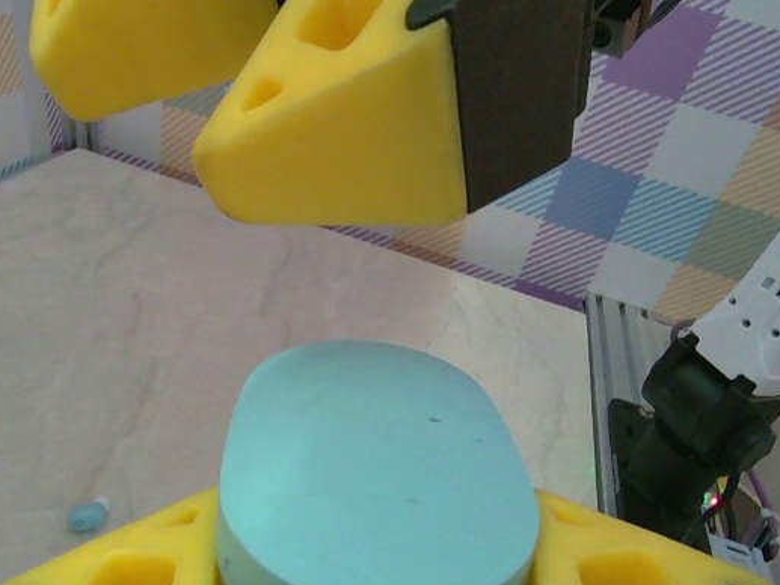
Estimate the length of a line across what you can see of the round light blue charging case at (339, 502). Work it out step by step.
Physical size ≈ 3.6 cm
Endpoints: (219, 502), (536, 502)
Size in pixels = 536 − 219 = 317 px
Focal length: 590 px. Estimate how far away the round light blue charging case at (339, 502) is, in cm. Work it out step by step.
Distance from the camera = focal length × physical size / size in pixels = 590 × 3.6 / 317 = 6.7 cm
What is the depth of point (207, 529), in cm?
7.3
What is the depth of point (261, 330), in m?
0.572
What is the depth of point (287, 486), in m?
0.066
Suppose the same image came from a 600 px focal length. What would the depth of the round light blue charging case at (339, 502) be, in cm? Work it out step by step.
Distance from the camera = focal length × physical size / size in pixels = 600 × 3.6 / 317 = 6.8 cm
